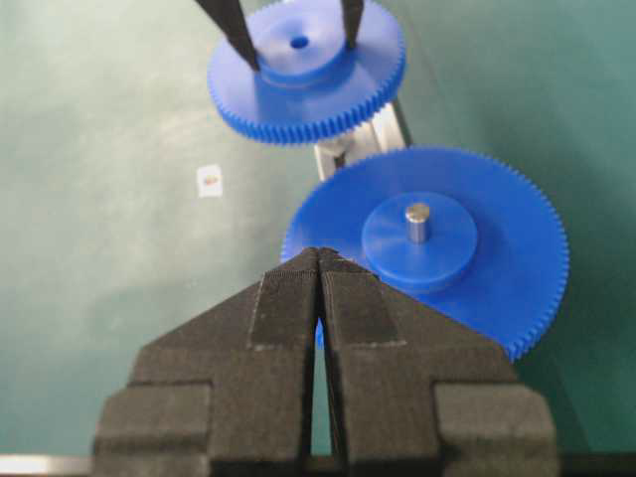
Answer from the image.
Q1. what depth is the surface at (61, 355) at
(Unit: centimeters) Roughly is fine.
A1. Maybe 40 centimeters.

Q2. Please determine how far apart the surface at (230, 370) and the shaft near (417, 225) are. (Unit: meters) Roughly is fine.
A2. About 0.24 meters, straight-line.

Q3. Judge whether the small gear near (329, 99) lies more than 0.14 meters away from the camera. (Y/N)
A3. Y

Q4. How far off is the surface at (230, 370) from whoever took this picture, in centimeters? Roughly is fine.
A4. I'd estimate 9 centimeters.

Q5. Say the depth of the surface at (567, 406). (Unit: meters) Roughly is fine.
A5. Maybe 0.33 meters.

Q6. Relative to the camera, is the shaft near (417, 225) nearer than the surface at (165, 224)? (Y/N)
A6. Y

